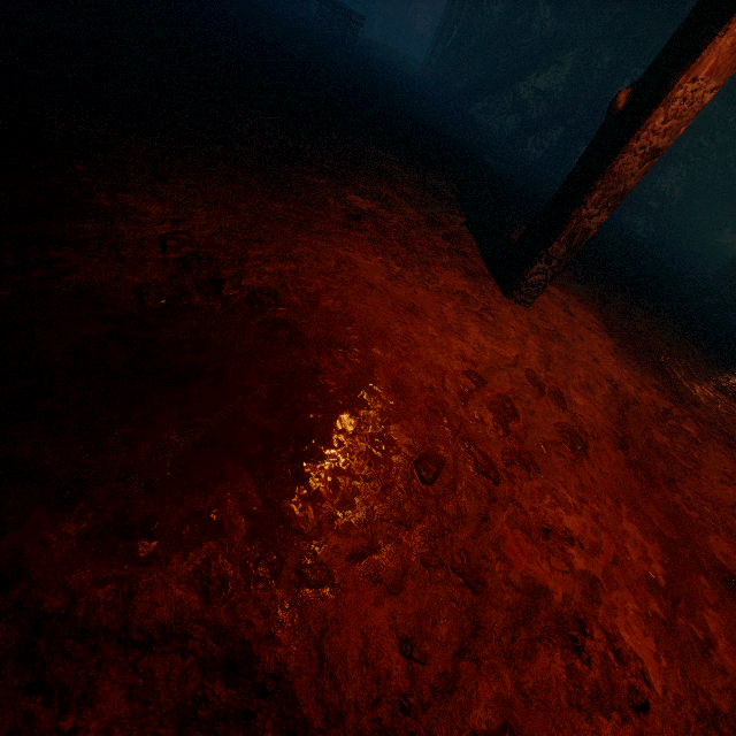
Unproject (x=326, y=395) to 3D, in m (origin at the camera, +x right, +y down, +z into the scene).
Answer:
(-0.17, 0.11, 1.46)

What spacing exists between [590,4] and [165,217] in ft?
37.9

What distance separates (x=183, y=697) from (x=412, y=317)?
70.7 inches

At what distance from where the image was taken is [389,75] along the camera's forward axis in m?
9.61

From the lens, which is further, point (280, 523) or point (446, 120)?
point (446, 120)

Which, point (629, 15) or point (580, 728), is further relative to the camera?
point (629, 15)

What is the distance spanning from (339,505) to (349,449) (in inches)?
8.3

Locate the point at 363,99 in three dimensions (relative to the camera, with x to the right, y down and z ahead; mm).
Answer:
(-67, -4478, 6137)

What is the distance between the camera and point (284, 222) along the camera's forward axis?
7.79 feet

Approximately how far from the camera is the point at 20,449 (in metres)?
0.99

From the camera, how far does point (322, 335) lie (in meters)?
1.63

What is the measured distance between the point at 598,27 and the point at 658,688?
11989 mm

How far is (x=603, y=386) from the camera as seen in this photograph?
2645mm

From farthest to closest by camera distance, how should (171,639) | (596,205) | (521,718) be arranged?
(596,205) > (521,718) > (171,639)

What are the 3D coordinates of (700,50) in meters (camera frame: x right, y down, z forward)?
(1.78, -1.70, 1.97)

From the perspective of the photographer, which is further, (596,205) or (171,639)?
(596,205)

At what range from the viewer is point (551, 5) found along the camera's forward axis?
9.19 meters

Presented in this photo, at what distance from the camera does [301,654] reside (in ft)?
3.03

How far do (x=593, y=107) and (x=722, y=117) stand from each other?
2.41 m

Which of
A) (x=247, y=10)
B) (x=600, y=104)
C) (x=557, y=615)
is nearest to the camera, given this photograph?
(x=557, y=615)

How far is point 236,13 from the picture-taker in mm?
6910

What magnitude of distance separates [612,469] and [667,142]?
1.97 m

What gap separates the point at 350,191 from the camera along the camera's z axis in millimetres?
3271
